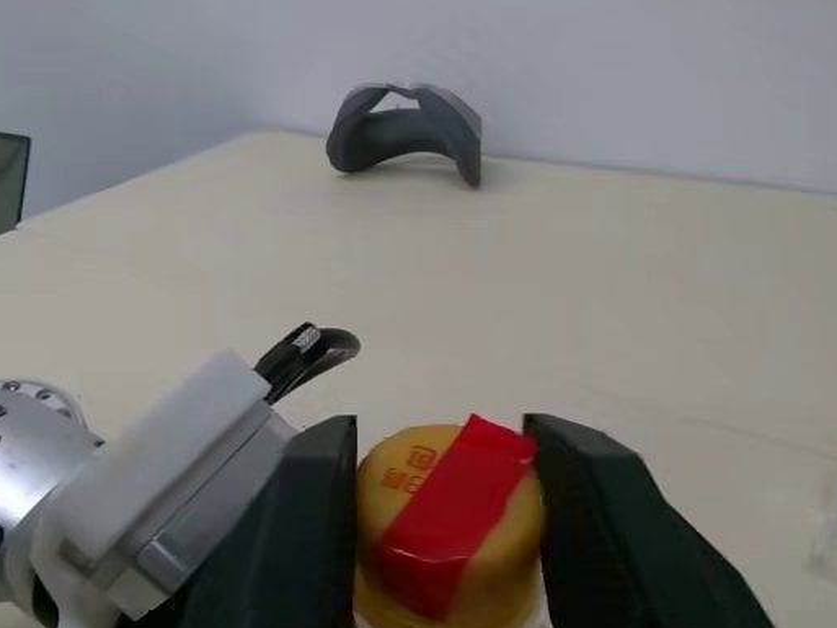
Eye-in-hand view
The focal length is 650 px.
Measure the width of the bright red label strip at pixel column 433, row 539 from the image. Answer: 0.011 metres
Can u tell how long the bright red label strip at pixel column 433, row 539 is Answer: 0.028 metres
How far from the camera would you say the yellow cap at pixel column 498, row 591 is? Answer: 0.081 metres
